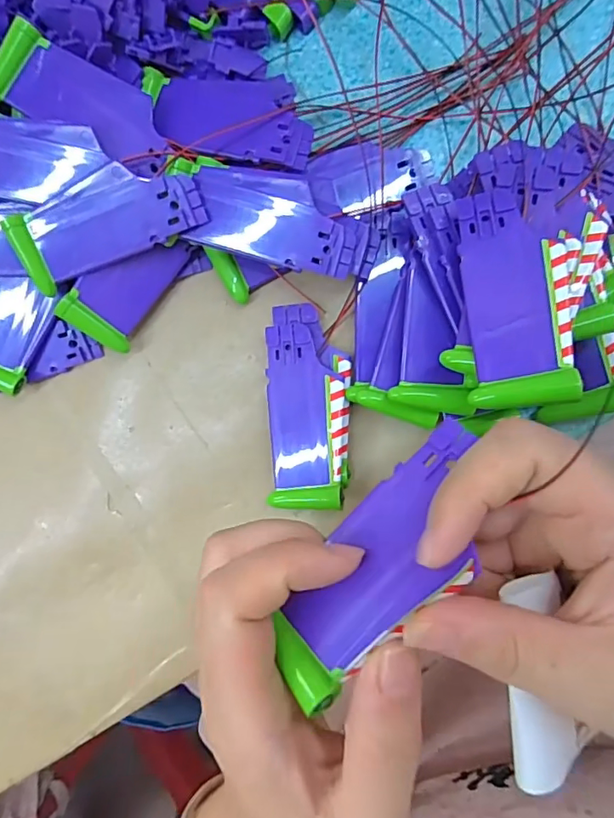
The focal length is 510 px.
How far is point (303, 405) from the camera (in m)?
0.246
